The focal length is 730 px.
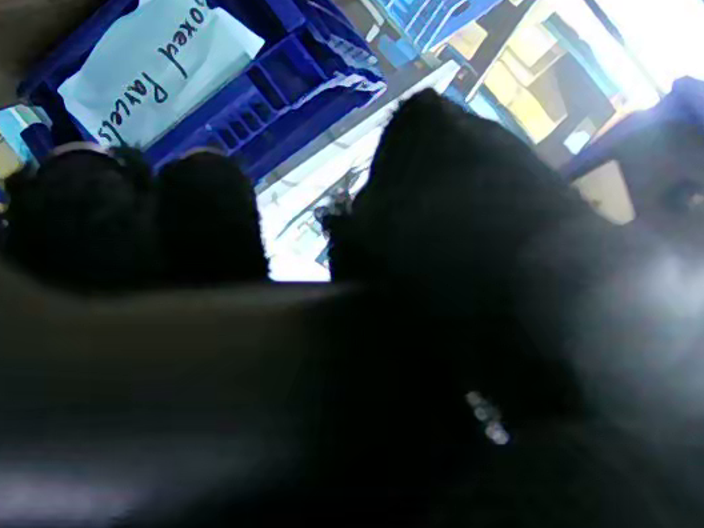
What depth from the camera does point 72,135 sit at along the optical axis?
1.621 ft

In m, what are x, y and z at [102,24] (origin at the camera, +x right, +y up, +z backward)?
(-0.164, 0.159, -0.451)

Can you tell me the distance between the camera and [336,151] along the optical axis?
0.887 metres

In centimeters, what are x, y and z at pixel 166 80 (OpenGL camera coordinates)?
(-12.2, 12.1, -46.1)

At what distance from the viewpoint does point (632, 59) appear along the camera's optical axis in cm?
114.6

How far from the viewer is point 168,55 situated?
0.455m

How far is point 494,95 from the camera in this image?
3.741 ft

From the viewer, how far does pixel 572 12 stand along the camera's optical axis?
3.741ft

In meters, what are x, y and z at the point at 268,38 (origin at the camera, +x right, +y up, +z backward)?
(-0.052, 0.144, -0.453)

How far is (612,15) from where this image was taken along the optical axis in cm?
114.0

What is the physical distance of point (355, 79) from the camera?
549 millimetres

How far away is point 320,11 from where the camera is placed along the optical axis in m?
0.506
